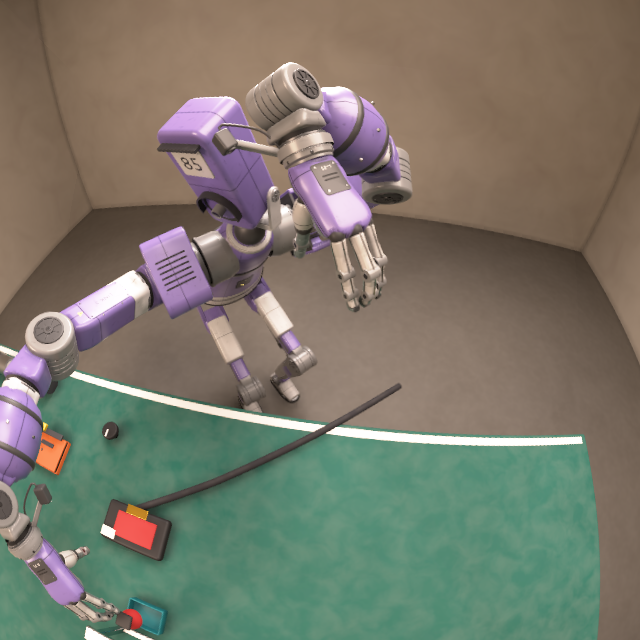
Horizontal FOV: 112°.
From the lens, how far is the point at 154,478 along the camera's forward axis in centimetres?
57.6

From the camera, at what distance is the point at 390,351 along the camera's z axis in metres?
1.732

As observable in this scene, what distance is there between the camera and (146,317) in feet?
6.172

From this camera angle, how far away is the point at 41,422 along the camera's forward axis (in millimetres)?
348

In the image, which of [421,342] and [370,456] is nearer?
[370,456]

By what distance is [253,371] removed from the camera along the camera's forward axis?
1.644m

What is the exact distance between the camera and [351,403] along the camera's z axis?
5.020 ft

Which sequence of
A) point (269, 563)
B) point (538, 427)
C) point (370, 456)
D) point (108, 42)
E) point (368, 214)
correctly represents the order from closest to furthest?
point (368, 214) → point (269, 563) → point (370, 456) → point (538, 427) → point (108, 42)

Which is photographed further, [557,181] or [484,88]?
[557,181]

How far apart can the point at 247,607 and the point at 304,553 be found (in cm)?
15.5

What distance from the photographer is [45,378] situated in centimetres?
39.2

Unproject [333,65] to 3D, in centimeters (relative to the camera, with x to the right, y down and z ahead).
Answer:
(9.3, -175.3, 178.7)

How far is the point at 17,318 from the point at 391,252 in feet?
10.000

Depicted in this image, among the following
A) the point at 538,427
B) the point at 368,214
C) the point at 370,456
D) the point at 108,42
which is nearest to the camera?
the point at 368,214

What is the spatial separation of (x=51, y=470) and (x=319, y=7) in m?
2.657

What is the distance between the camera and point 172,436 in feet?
2.110

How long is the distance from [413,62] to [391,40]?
0.215 meters

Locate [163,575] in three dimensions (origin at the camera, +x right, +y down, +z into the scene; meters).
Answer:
(-0.299, 0.488, 0.442)

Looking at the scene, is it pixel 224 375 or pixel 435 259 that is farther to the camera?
pixel 435 259

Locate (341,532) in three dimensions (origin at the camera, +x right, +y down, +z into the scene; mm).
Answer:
(40, 397, 524)

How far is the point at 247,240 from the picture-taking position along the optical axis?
674 mm

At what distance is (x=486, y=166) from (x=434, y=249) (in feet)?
2.699

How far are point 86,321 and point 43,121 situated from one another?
126.14 inches
